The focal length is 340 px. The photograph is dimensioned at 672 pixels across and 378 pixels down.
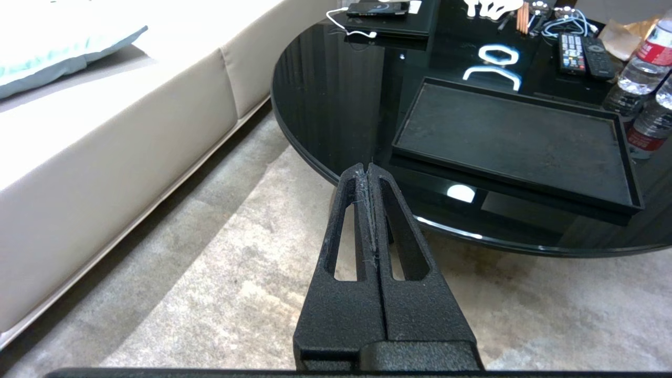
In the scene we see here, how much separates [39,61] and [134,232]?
49.7cm

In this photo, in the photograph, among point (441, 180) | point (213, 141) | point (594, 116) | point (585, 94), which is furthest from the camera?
point (213, 141)

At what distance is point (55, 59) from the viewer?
28.32 inches

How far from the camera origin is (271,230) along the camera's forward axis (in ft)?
3.32

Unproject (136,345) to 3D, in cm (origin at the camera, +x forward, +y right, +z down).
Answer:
(79.4, -47.1, 34.2)

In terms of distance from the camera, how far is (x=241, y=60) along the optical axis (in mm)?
1067

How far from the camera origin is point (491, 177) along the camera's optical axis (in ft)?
1.72

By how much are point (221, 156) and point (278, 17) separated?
0.53 meters

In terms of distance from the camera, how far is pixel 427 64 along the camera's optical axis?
2.591 feet

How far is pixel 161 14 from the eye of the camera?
1.05 meters

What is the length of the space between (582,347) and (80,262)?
1.17 metres

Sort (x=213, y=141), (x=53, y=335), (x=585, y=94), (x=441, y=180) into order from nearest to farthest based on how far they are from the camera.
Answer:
(x=441, y=180), (x=585, y=94), (x=53, y=335), (x=213, y=141)

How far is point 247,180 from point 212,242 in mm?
262

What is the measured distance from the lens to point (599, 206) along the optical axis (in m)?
0.48

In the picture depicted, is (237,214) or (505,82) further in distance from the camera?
(237,214)

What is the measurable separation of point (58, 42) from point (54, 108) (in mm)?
145

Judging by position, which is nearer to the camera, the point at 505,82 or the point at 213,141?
the point at 505,82

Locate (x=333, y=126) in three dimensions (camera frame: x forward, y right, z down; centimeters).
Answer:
(62.5, -0.7, -13.1)

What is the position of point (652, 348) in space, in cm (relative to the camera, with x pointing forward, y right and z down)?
(77.5, 71.5, 33.8)

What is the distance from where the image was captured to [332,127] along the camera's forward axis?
622 millimetres

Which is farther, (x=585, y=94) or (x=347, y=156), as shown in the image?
(x=585, y=94)

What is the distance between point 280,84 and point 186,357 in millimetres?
644

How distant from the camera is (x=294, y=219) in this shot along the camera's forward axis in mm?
1039
